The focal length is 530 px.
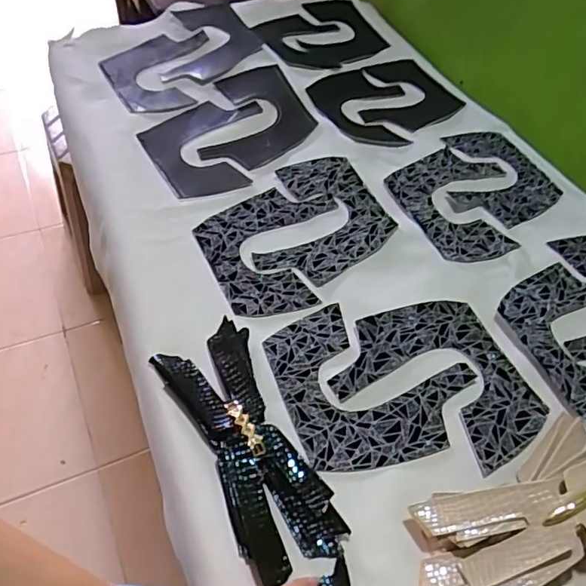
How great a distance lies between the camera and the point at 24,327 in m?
1.384

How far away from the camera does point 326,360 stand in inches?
21.71

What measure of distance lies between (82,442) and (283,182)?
85.5cm

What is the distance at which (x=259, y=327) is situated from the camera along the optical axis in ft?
1.885

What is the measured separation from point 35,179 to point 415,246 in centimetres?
215.2

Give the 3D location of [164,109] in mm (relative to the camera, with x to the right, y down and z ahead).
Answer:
(-194, -277, 802)

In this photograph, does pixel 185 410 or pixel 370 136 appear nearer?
pixel 185 410

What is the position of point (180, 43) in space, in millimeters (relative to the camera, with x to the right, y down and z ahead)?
(-186, -412, 879)

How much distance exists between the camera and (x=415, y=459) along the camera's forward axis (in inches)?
19.39

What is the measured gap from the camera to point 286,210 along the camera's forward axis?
2.243 ft

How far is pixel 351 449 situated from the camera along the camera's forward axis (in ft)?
1.631

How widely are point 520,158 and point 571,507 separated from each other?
1.682 ft

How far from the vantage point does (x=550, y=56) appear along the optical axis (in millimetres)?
759

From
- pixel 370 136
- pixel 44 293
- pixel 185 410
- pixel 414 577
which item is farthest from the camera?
pixel 44 293

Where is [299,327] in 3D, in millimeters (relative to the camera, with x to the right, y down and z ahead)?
(7, 38, 576)

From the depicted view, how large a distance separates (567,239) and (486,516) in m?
0.387

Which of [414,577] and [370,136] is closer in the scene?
[414,577]

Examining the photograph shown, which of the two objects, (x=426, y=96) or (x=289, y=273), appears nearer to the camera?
(x=289, y=273)

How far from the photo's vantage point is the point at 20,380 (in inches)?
51.54

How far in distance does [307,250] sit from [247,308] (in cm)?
11.1

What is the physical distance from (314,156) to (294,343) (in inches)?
11.37

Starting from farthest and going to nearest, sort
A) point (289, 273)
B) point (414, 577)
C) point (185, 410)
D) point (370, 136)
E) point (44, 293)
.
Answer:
1. point (44, 293)
2. point (370, 136)
3. point (289, 273)
4. point (185, 410)
5. point (414, 577)

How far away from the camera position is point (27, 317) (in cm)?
140.1
